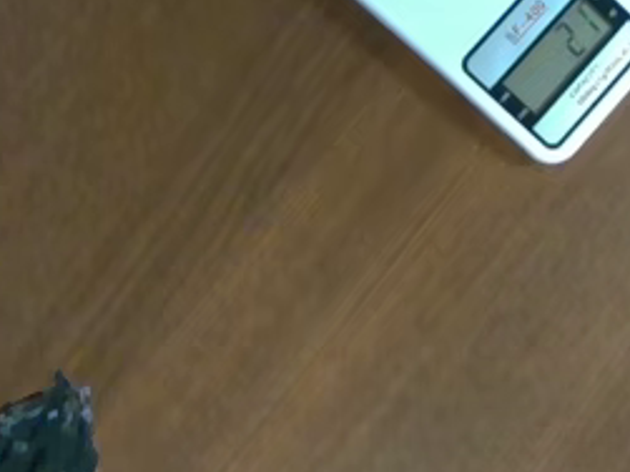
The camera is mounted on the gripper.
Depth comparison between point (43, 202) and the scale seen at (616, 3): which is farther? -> point (43, 202)
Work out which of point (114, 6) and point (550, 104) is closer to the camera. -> point (550, 104)
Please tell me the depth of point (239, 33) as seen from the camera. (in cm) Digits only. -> 37.6
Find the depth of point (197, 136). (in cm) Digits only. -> 37.9
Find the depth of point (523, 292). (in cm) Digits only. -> 35.4
